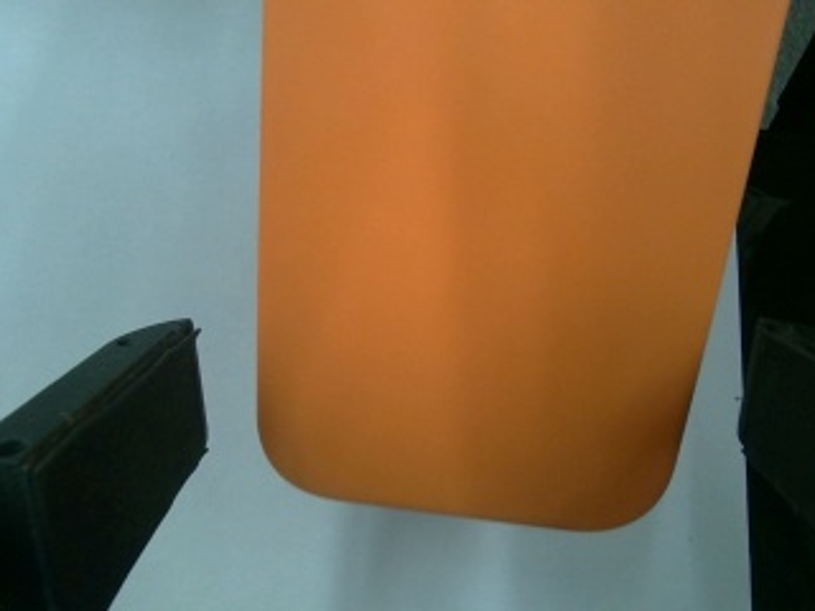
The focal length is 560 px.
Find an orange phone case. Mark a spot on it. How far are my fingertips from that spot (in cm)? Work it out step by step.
Where the fingertips would meet: pixel (460, 342), depth: about 11.4 cm
Orange phone case: pixel (508, 138), depth: about 7.3 cm
Ahead = object depth - fingertip depth = 7.3 - 11.4 = -4.1 cm
Right of the fingertips: about 0.3 cm
Down from the fingertips: about -3.0 cm
Distance = sqrt(ahead^2 + right^2 + down^2) = sqrt((-4.1)^2 + 0.3^2 + (-3.0)^2) = 5.1 cm
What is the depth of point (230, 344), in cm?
17.9
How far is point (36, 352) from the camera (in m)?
0.182
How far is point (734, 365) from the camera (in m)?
0.165
